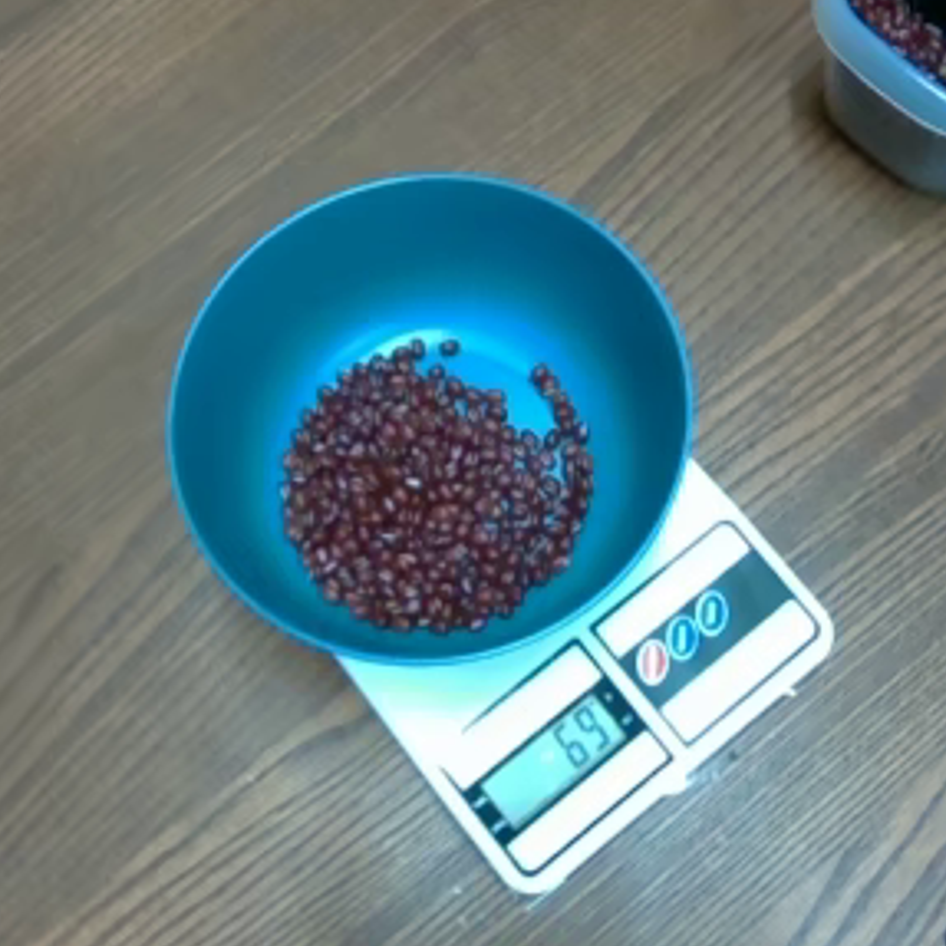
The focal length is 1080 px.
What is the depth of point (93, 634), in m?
0.428
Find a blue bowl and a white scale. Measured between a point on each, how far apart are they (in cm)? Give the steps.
Blue bowl: pixel (433, 258), depth ≈ 39.5 cm
White scale: pixel (558, 730), depth ≈ 38.7 cm
Difference in the image plane ≈ 17.8 cm
Depth difference = 39.5 − 38.7 = 0.8 cm
Total distance = √(difference in the image plane² + depth difference²) = √(17.8² + 0.8²) = 17.8 cm
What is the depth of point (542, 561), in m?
0.377
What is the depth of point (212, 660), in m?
0.421
